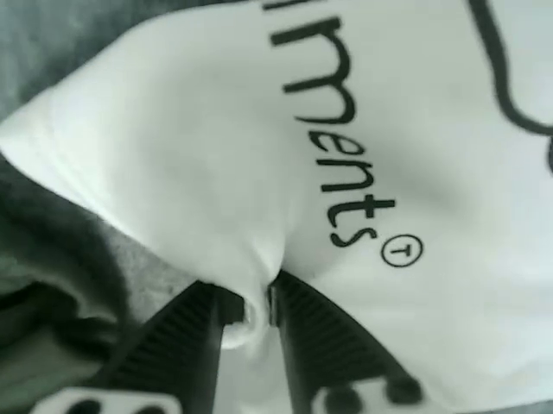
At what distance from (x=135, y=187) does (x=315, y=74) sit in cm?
6.6

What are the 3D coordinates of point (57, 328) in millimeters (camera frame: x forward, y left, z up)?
(107, 59, -33)

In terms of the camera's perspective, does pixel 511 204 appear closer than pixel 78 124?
No

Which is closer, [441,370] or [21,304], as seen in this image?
[21,304]

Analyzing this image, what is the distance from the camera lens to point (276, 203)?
13.8 centimetres

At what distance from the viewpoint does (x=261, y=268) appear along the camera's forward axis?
0.15m

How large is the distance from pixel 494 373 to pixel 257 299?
0.378ft

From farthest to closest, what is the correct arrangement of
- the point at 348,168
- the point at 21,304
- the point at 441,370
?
1. the point at 441,370
2. the point at 348,168
3. the point at 21,304

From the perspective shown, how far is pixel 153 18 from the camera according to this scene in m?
0.09

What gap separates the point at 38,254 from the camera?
0.10 metres

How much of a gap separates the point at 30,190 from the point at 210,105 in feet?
0.18

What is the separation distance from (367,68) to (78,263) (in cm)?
10.0

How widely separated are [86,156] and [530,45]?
0.13 meters

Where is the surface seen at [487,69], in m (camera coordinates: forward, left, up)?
(0.117, -0.063, 0.041)

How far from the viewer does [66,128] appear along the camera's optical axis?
0.11 meters

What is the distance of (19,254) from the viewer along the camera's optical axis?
0.319ft

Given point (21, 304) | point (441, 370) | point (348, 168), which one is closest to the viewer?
point (21, 304)

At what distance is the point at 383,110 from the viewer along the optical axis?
122 millimetres

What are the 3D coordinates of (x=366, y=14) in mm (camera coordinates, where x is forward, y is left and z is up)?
(108, -25, 54)

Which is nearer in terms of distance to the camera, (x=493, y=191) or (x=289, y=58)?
(x=289, y=58)

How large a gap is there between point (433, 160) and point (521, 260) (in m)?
0.06

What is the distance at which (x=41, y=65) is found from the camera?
3.44 inches

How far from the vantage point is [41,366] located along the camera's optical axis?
0.333 ft
